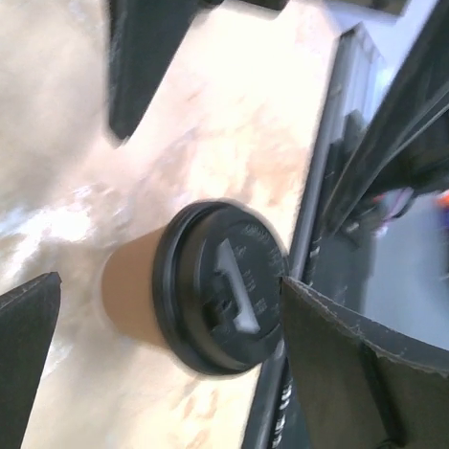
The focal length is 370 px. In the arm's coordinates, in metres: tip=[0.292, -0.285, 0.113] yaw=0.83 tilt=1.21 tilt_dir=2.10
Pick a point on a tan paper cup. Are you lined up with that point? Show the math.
Tan paper cup: at (129, 291)
Where the gripper would land, going straight down: (67, 296)
Error right in the picture ≈ 0.013 m
Error up in the picture ≈ 0.001 m
Picture right, in the arm's axes = (cos(yaw), sin(yaw)) = (cos(0.83), sin(0.83)) = (0.675, 0.738)
Picture up, in the arm's axes = (-sin(yaw), cos(yaw)) = (-0.738, 0.675)
Move = error right * picture right + error up * picture up = 0.013 * (0.675, 0.738) + 0.001 * (-0.738, 0.675) = (0.008, 0.010) m
Goal = tip + move = (0.292, -0.285) + (0.008, 0.010) = (0.300, -0.275) m
Length of the move = sqrt(0.008^2 + 0.010^2) = 0.013 m
Lined up (within 0.02 m)? 0.013 < 0.02, so yes
